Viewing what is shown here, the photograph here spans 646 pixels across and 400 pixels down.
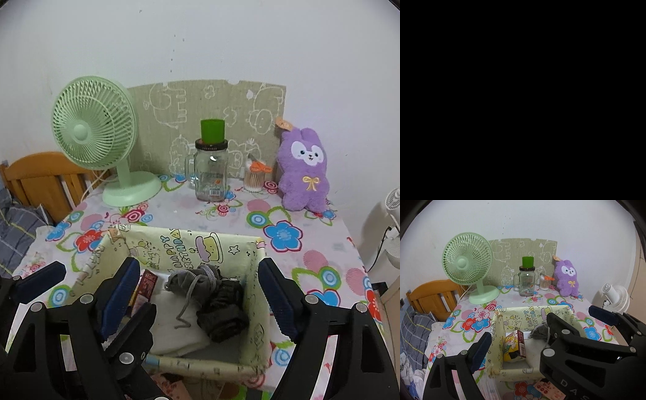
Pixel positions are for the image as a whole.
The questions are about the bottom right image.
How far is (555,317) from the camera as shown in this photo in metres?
0.098

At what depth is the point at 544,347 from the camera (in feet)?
0.640

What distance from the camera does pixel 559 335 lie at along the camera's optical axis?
0.243 feet

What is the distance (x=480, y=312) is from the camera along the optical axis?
1.203 ft

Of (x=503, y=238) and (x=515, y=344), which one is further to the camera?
(x=503, y=238)

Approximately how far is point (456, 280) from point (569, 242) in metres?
0.627

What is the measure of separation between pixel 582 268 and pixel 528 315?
0.569m

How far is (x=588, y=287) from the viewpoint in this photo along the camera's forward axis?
0.621 meters

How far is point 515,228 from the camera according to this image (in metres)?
0.370

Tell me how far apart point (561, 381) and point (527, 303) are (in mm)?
380

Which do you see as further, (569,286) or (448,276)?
(569,286)

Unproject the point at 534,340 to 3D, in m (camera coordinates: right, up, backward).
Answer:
(0.027, -0.085, -0.232)

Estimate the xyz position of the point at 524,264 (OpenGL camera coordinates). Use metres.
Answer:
(0.004, 0.190, -0.383)

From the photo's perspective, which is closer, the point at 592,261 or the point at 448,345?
the point at 448,345

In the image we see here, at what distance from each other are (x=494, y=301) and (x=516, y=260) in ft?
0.862

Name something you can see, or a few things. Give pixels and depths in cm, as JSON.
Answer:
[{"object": "flower-pattern cloth", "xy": [473, 321], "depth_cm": 32.7}, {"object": "purple plush rabbit", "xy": [567, 278], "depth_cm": 44.2}, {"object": "green cup", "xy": [527, 261], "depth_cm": 37.5}, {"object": "green desk fan", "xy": [467, 264], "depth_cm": 26.3}]

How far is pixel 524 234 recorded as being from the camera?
0.398 m

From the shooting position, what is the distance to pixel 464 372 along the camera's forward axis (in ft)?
0.155
